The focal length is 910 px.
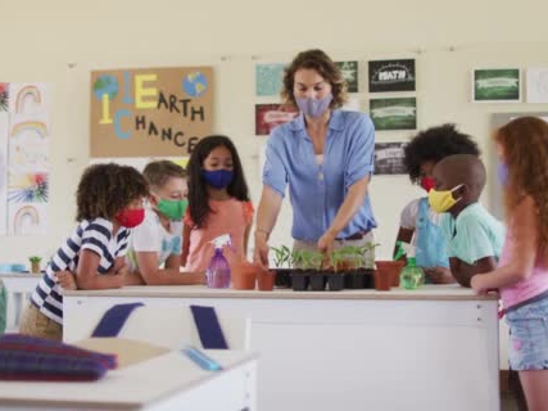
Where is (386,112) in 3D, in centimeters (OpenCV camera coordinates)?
(65, -54, 523)

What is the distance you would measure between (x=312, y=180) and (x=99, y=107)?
8.96 ft

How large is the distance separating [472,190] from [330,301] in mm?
551

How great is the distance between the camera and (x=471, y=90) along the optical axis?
5.15m

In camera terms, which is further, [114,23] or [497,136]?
[114,23]

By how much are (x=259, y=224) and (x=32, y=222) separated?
2803 mm

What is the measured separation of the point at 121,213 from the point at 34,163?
9.57ft

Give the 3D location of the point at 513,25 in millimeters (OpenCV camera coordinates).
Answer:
(1365, -1026, 5141)

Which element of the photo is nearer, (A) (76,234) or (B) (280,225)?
(A) (76,234)

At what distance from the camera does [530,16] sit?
202 inches

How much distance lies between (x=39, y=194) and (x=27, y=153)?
0.27 meters

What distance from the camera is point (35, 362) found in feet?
4.51

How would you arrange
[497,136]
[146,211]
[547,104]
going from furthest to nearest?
[547,104]
[146,211]
[497,136]

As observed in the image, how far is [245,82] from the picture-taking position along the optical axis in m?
5.42

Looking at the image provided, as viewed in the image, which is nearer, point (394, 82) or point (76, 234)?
point (76, 234)

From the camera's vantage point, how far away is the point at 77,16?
569 cm

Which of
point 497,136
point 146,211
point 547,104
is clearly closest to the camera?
point 497,136

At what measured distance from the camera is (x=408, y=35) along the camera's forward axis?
526 cm

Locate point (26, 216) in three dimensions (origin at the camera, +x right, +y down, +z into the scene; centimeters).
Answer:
(-153, 7, 570)

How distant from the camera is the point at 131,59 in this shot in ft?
18.3

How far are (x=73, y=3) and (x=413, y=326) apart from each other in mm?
3811

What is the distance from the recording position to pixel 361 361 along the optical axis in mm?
2702

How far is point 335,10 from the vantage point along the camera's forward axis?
17.6 feet
